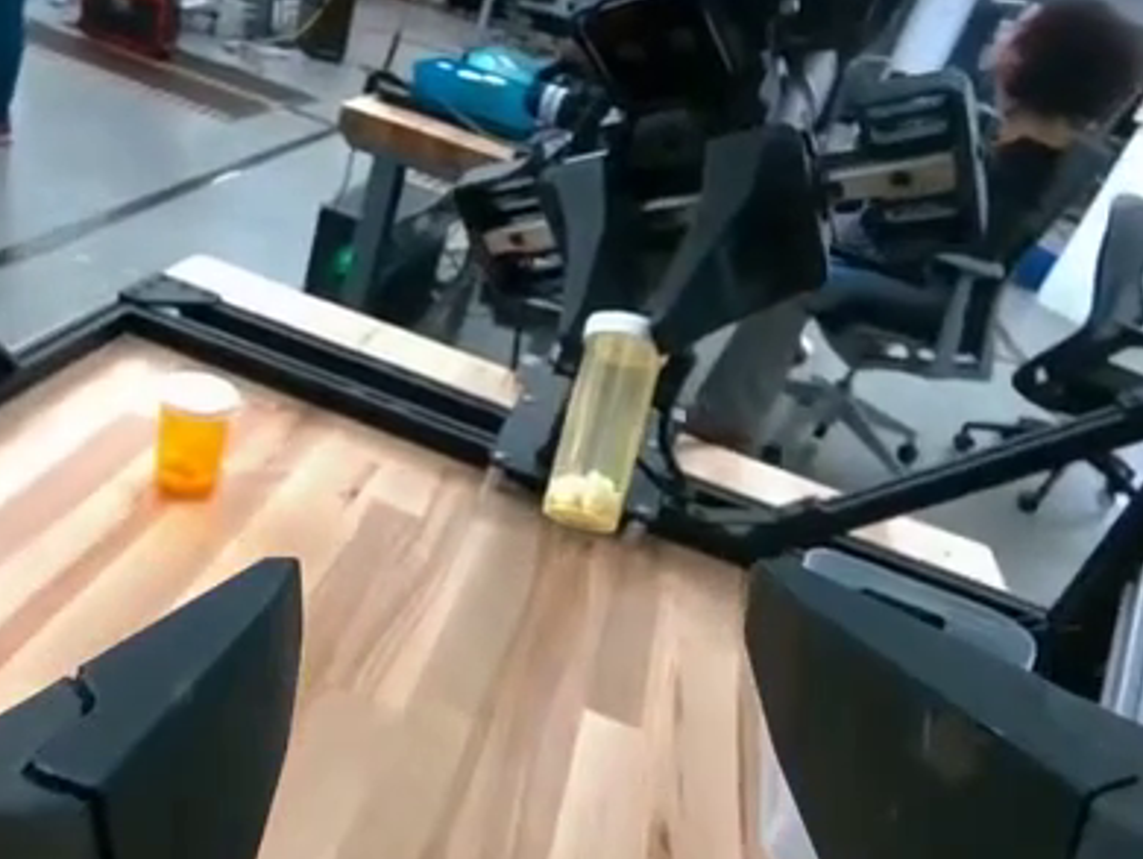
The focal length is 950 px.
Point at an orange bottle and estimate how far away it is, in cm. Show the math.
Pixel: (194, 441)
Endpoints: (192, 495), (201, 373)
Apparent size = √((201 − 192)² + (495 − 373)²) = 122 px
Actual size ≈ 7.6 cm
Depth = focal length × actual size ÷ apparent size = 950 × 7.6 ÷ 122 = 59.2 cm
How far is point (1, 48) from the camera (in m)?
3.271
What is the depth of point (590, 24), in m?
0.334
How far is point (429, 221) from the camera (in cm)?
228.7
